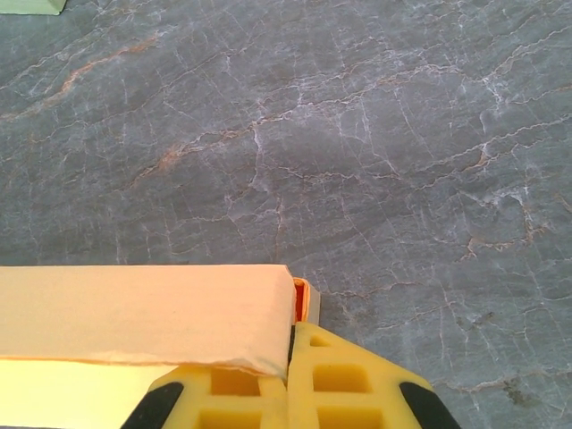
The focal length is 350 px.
Q: Need to know the nearer one: point (187, 247) or point (239, 373).
A: Point (239, 373).
Q: Find the distance between point (187, 247) and point (27, 206). A rough figure will do. Say it as you would aloud.
A: Thirteen centimetres.
Q: Range to point (9, 196)? A rough figure will do. Say it as you would aloud.
A: Twenty-five centimetres.
Q: please estimate depth for point (27, 206)
A rough figure will do. Say it as you would aloud.
A: Twenty-four centimetres.
